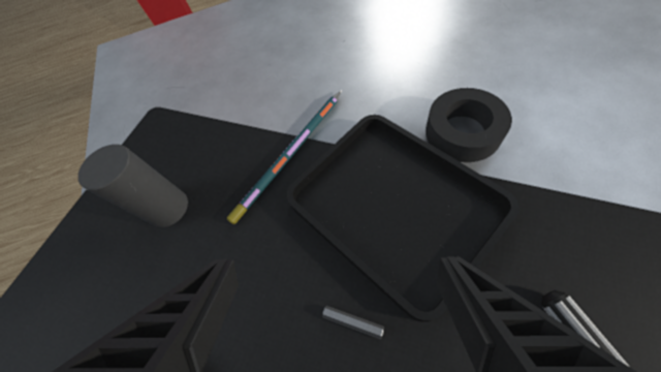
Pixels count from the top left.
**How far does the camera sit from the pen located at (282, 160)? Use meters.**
0.230 meters

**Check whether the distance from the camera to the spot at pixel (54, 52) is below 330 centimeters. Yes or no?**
yes

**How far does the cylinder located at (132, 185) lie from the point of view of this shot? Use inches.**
7.1 inches

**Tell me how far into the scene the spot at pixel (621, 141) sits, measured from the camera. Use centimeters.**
20.7 centimeters

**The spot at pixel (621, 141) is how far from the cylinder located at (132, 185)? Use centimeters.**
33.0 centimeters

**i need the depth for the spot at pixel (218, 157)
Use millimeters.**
249 millimeters

